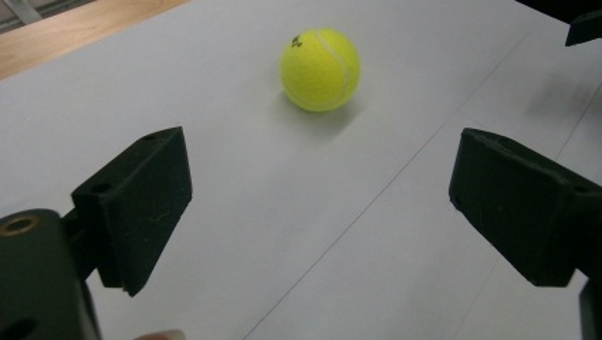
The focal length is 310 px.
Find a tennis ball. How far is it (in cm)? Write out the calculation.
Position in the image: (320, 58)
Edges: (320, 29), (320, 111)
Span in the image = 111 - 29 = 82 px
True span: about 6.2 cm
Depth = focal length * true span / span in the image = 310 * 6.2 / 82 = 23.4 cm
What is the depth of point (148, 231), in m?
0.075
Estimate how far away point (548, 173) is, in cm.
6.6
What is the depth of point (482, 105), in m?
0.303
